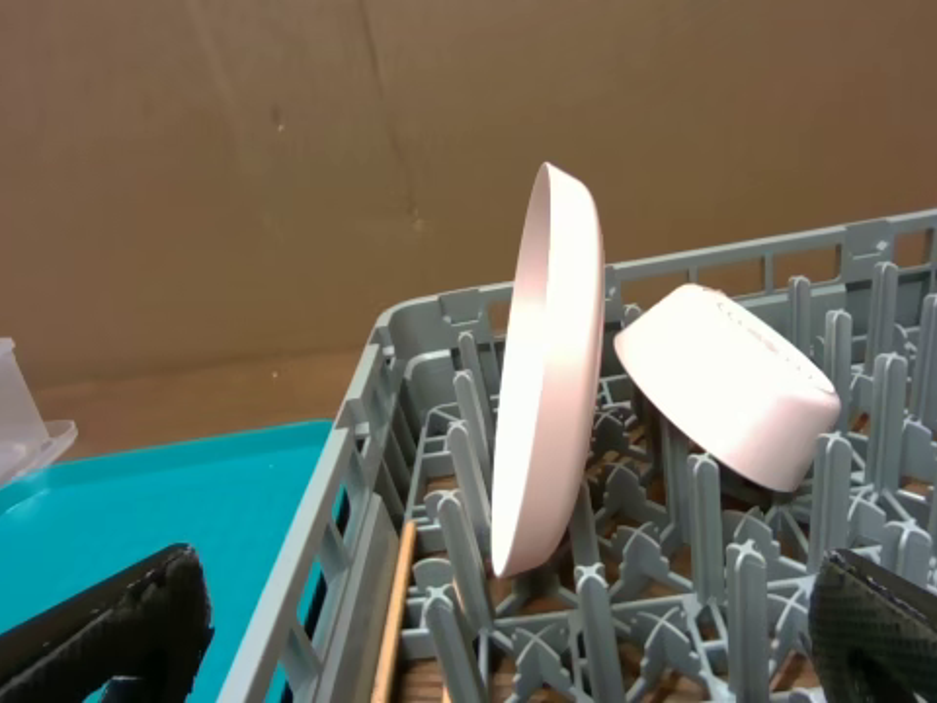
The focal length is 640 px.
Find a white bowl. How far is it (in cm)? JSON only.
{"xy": [547, 391], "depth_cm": 20.5}
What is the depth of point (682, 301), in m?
0.312
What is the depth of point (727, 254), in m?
0.434
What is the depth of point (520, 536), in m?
0.230
